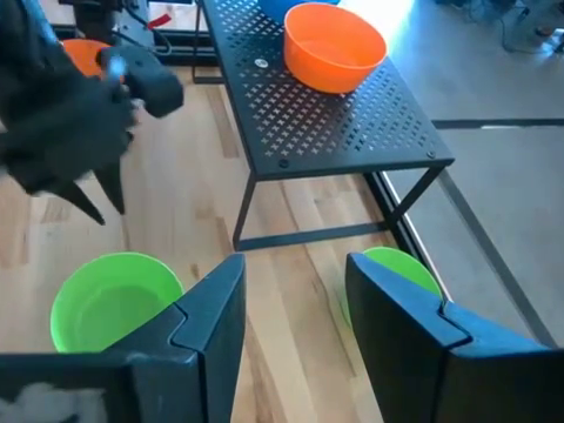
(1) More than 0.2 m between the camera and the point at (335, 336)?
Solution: Yes.
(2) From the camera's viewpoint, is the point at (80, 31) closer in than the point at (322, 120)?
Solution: No.
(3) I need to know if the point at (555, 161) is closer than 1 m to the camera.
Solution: No.
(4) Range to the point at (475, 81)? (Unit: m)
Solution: 2.60 m.
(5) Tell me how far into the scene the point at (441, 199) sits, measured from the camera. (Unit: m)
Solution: 1.85 m.
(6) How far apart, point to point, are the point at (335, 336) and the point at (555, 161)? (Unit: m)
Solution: 2.45 m.
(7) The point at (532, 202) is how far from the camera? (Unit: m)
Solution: 2.02 m.
